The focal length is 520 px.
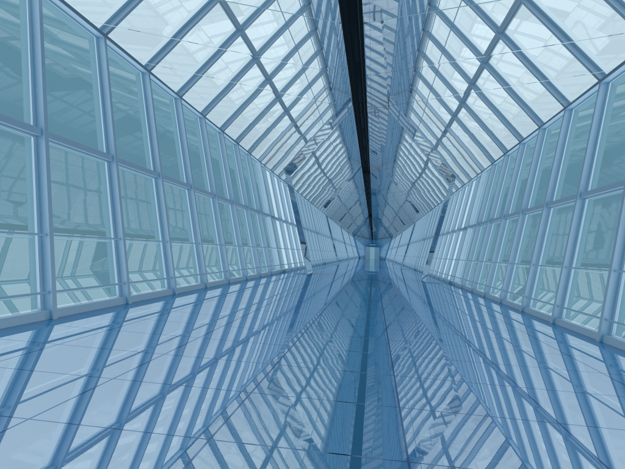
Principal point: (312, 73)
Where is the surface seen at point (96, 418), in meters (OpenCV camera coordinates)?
(-1.20, 1.91, 2.87)

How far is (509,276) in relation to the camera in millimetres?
12904

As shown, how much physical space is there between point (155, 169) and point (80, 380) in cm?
730

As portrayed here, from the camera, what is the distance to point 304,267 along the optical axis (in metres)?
21.5

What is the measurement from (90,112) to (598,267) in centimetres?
3338

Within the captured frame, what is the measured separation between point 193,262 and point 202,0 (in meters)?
23.7

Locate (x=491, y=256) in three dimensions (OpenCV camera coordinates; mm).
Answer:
(9475, 9696, 27426)

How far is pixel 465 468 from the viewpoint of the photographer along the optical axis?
2.50 meters

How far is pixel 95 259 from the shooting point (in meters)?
31.2

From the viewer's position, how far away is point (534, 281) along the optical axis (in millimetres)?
10972

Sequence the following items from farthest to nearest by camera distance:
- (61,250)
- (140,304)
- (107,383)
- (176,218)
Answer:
(61,250)
(176,218)
(140,304)
(107,383)

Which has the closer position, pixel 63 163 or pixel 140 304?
pixel 140 304

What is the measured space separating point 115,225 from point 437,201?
2807 cm

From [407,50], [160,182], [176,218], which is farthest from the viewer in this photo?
[176,218]

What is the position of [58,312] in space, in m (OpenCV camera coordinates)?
(-3.08, 2.91, 6.27)

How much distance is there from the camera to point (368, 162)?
16503 mm

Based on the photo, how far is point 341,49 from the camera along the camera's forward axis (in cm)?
708

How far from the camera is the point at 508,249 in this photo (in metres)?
25.9

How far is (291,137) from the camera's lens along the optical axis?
1477 centimetres

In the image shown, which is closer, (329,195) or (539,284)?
(539,284)

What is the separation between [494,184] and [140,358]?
31.0 metres

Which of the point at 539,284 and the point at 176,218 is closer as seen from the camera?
the point at 539,284

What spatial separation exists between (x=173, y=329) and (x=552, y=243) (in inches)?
920
